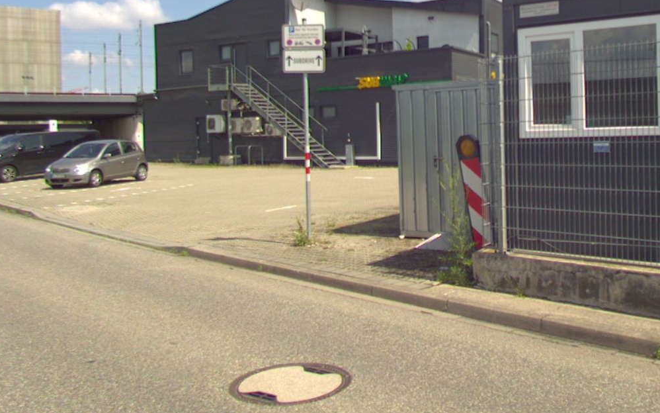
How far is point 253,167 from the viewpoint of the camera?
32.9m

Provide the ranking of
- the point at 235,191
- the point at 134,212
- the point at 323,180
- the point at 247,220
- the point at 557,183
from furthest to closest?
the point at 323,180
the point at 235,191
the point at 134,212
the point at 247,220
the point at 557,183

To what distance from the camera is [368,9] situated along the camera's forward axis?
31.8 meters

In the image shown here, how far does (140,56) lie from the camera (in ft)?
253

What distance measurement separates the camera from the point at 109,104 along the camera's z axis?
7795 cm

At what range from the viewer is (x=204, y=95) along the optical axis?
3453cm

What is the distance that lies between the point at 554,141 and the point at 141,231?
9.51m

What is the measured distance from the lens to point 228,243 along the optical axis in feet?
35.8

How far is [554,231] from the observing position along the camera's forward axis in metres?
6.11

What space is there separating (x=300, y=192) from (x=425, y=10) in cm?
1382

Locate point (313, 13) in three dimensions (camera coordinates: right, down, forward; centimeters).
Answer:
(-80, -940, 3285)

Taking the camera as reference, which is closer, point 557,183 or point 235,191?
point 557,183

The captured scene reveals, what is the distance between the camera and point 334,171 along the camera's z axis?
1161 inches

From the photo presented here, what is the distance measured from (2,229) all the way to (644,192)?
530 inches

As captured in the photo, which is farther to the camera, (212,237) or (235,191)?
(235,191)

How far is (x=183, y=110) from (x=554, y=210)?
3146 centimetres

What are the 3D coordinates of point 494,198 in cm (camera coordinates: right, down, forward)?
(170, -7, 670)

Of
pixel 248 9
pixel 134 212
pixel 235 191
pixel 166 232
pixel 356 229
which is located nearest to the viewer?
pixel 356 229

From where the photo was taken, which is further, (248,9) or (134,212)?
(248,9)

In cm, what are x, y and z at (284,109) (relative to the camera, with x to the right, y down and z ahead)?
(-207, -444, 3130)

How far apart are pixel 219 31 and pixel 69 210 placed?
18.2 m

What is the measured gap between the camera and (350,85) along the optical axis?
95.0ft

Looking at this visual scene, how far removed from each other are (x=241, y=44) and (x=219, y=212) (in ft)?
61.8
